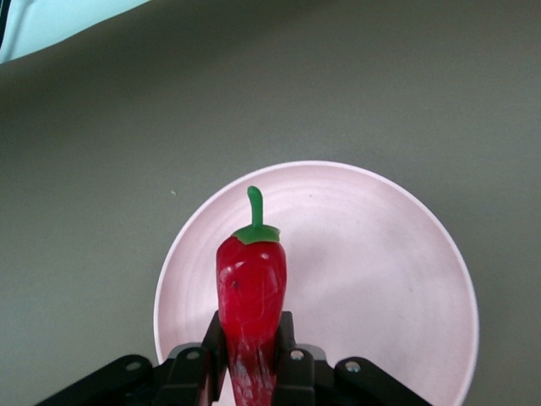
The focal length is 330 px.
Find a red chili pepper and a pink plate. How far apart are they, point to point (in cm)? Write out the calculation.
Red chili pepper: at (250, 258), depth ≈ 12.3 cm
Pink plate: at (380, 289), depth ≈ 21.9 cm
Offset in the image plane ≈ 8.8 cm
Depth offset = 21.9 - 12.3 = 9.6 cm
Straight-line distance = √(offset in the image plane² + depth offset²) = √(8.8² + 9.6²) = 13.0 cm
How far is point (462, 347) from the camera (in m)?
0.20
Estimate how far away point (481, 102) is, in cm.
22.7
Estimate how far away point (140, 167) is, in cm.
24.3
